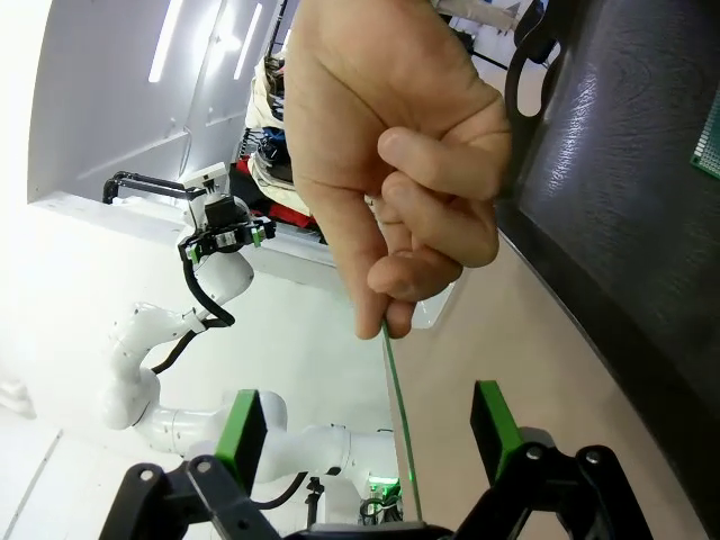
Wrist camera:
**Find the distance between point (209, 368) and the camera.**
Roughly 2.06 m.

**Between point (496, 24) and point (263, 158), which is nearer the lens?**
Point (263, 158).

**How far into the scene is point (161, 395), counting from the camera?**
Roughly 2.15 m.

